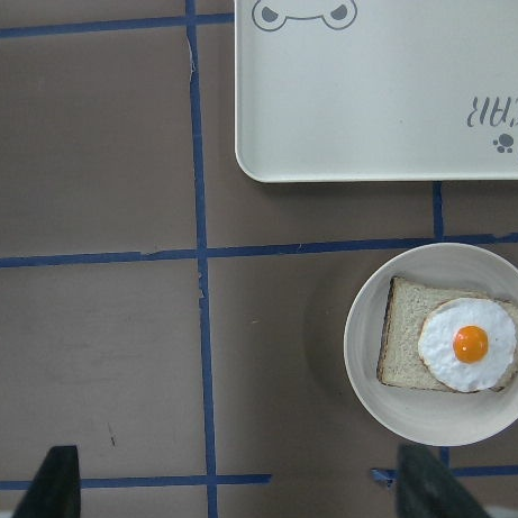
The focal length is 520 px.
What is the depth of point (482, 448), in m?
0.53
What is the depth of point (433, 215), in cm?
52.7
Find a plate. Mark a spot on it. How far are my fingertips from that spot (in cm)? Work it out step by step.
Where the fingertips would meet: pixel (233, 458), depth ≈ 16.0 cm
Plate: pixel (433, 418), depth ≈ 52.5 cm
Ahead = object depth − fingertip depth = 52.5 − 16.0 = 36.5 cm
Right of the fingertips ≈ 22.9 cm
Down from the fingertips ≈ 9.3 cm
Straight-line distance = √(ahead² + right² + down²) = √(36.5² + 22.9² + 9.3²) = 44.1 cm
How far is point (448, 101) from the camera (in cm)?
52.0
